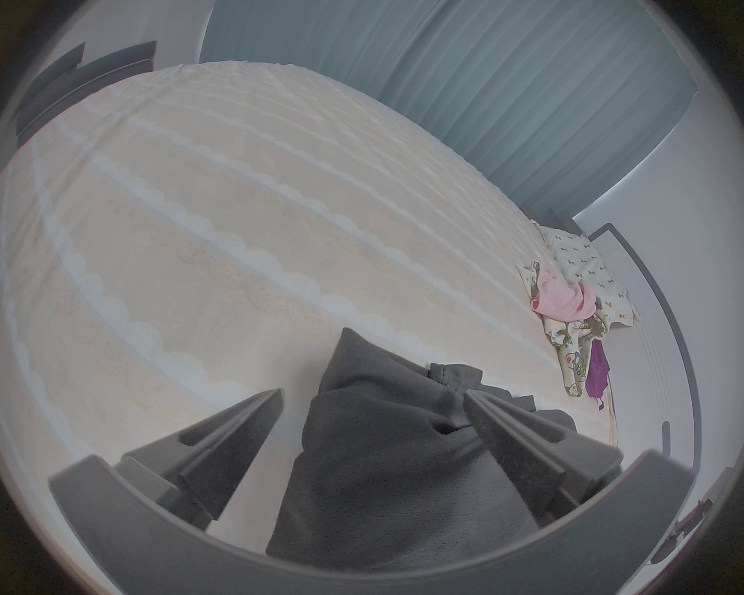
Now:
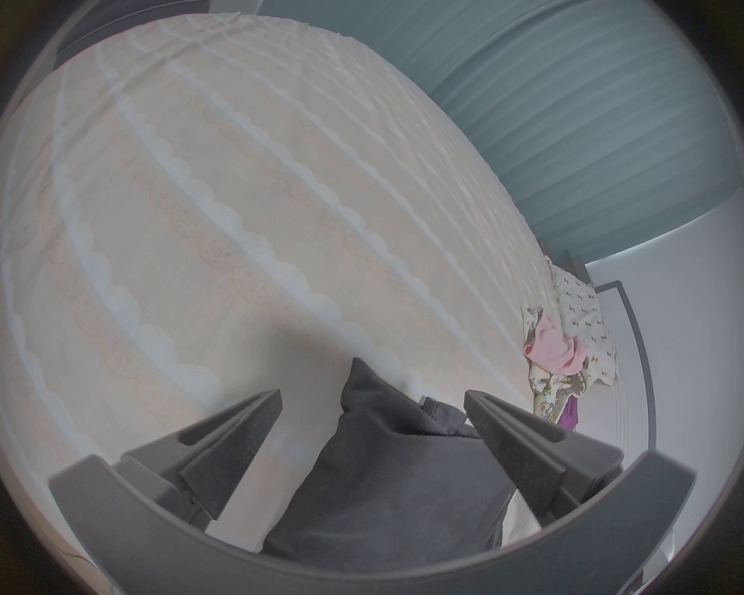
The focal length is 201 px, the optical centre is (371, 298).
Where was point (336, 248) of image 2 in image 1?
[304, 232]
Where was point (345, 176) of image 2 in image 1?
[303, 175]
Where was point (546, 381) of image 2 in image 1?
[564, 332]
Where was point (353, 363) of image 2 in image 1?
[342, 333]
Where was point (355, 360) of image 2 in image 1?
[344, 331]
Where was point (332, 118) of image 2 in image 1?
[283, 132]
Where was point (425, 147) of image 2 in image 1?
[379, 141]
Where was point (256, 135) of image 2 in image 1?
[217, 158]
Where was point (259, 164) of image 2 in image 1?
[222, 179]
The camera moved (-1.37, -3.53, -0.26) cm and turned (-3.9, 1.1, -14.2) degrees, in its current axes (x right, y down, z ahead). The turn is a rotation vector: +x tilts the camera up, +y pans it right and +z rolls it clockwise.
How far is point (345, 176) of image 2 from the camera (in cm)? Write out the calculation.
Match in image 1: (303, 175)
Lens distortion: too large to triangulate
Depth by eye ≈ 17.1 cm
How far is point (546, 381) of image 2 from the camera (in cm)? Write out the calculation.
Match in image 1: (564, 332)
Lens distortion: too large to triangulate
Depth by eye ≈ 30.6 cm
